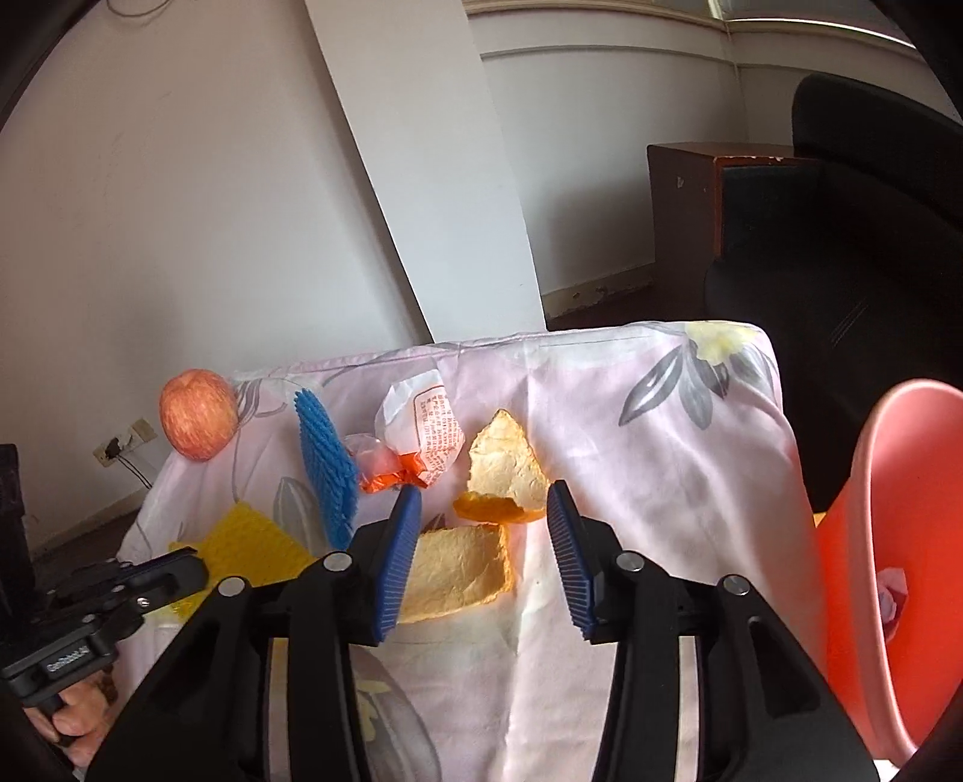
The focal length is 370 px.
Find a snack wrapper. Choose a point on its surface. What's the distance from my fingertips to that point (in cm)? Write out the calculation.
Where the fingertips would meet: at (485, 498), depth ≈ 12.9 cm
Snack wrapper: at (419, 438), depth ≈ 17.7 cm
Forward = object depth − fingertip depth = 17.7 − 12.9 = 4.8 cm
Right of the fingertips ≈ -3.1 cm
Down from the fingertips ≈ -1.6 cm
Distance = √(forward² + right² + down²) = √(4.8² + (-3.1)² + (-1.6)²) = 5.9 cm
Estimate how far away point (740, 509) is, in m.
0.130
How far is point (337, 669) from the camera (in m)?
0.047
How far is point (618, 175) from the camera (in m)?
0.897
